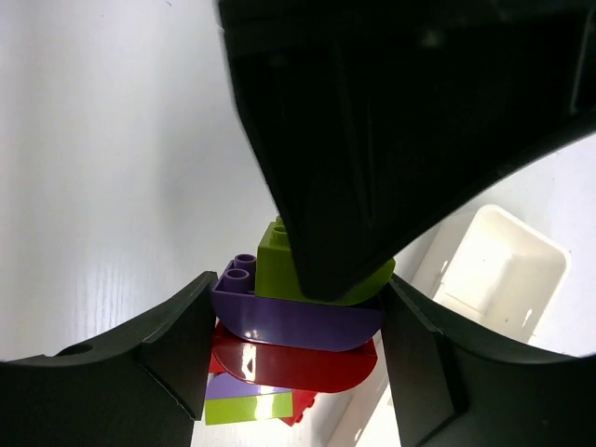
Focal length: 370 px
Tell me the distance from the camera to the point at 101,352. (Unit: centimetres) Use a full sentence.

The distance between the lens and the point at 101,352 is 7.1 centimeters.

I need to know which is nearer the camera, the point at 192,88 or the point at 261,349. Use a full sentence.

Between the point at 192,88 and the point at 261,349, the one that comes first in depth is the point at 261,349.

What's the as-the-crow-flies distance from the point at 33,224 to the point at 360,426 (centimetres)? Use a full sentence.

Measured point to point, the point at 33,224 and the point at 360,426 are 31.3 centimeters apart.

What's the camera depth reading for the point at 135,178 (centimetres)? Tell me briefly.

The depth of the point at 135,178 is 30.9 centimeters.

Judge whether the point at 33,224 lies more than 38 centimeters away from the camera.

No.

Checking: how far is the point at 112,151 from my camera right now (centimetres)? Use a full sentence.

Judging by eye, the point at 112,151 is 30.6 centimeters from the camera.

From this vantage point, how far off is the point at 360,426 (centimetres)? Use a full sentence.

The point at 360,426 appears at a camera distance of 29.1 centimeters.

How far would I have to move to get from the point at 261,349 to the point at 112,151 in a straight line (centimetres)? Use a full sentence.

The distance of the point at 261,349 from the point at 112,151 is about 25.1 centimeters.

